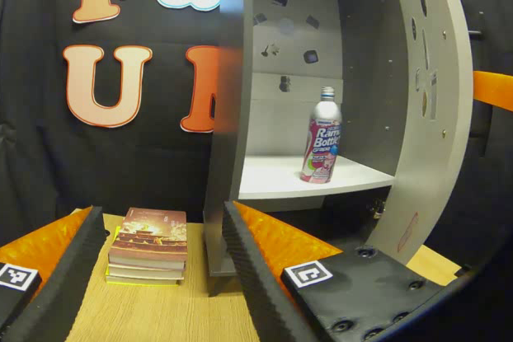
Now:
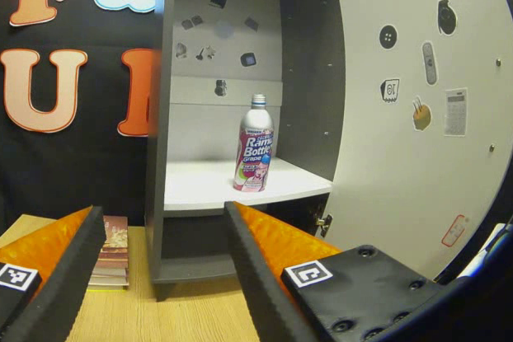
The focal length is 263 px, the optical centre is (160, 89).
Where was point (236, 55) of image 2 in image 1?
[299, 52]
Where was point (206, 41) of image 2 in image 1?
[270, 38]
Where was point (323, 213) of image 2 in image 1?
[382, 207]
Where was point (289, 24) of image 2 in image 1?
[347, 22]
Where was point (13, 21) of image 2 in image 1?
[76, 18]
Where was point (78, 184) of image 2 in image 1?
[137, 179]
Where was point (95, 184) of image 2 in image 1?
[154, 178]
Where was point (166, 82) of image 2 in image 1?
[248, 71]
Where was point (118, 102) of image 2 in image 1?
[182, 98]
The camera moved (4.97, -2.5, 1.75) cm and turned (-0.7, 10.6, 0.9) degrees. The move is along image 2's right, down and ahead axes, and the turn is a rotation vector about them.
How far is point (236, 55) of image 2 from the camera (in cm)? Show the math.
Same point in image 1: (299, 52)
Lens distortion: too large to triangulate
Estimated depth ≈ 69.6 cm
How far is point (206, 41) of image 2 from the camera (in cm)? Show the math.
Same point in image 1: (270, 38)
Lens distortion: too large to triangulate
Estimated depth ≈ 68.7 cm
